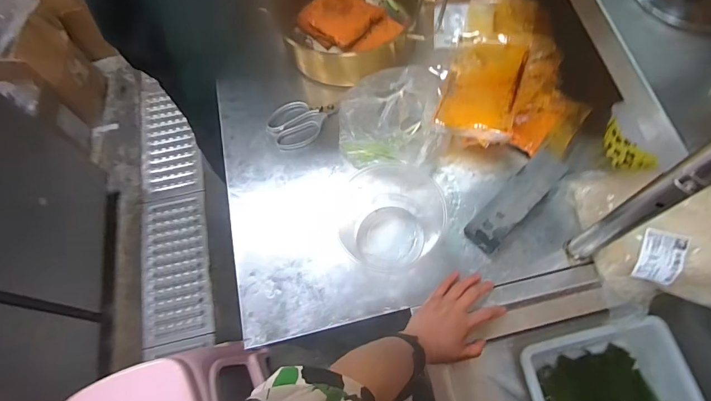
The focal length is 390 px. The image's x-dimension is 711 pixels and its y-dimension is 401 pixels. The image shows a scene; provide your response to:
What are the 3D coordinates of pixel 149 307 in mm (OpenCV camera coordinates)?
(-808, 426, 1601)

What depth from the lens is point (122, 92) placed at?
205.2 centimetres

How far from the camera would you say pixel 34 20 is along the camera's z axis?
1672mm

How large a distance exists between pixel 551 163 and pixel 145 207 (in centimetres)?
168.1

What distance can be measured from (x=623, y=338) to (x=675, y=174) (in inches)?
21.32

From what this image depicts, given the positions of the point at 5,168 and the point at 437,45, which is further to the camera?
the point at 5,168

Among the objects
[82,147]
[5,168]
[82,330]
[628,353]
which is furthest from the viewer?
[82,147]

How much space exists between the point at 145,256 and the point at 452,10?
4.910 ft

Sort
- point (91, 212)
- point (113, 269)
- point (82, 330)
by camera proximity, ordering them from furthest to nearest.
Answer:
point (113, 269) → point (91, 212) → point (82, 330)

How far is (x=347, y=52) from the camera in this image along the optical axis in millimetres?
827

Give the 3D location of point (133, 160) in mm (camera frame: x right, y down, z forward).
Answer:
(-1002, -176, 1883)

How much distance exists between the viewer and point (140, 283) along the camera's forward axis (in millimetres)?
1645

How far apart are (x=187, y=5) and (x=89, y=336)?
3.822 ft

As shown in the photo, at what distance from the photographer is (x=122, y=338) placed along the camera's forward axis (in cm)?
157.1

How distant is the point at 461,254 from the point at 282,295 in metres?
0.309

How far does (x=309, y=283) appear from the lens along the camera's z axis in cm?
66.1

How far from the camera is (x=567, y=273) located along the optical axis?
62.8cm

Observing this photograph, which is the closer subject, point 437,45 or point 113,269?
point 437,45

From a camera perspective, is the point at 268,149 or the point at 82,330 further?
the point at 82,330

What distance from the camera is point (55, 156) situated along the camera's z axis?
1392 mm

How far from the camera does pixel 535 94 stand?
2.305 feet

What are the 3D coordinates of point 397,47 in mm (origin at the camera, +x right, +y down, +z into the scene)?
(88, -302, 783)

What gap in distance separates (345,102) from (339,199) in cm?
17.4
